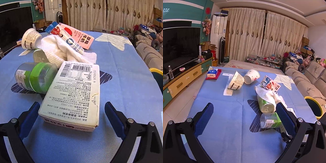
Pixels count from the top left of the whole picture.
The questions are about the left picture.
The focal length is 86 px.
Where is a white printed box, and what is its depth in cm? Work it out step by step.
Location: (74, 91)
Edge pixels: (47, 91), (99, 98)
Size in the image = sqrt((99 - 47)^2 + (98 - 91)^2) = 52 px
Actual size ≈ 7.2 cm
Distance from the camera = focal length * actual size / size in the image = 86 * 7.2 / 52 = 11.9 cm
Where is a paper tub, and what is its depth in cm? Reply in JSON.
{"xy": [29, 38], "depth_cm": 26.0}
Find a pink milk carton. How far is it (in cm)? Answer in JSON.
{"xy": [78, 36], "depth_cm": 23.8}
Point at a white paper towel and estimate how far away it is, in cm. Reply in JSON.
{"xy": [61, 51], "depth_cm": 18.1}
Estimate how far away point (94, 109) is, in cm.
9.6
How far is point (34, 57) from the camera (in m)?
0.178
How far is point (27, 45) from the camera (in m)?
0.278
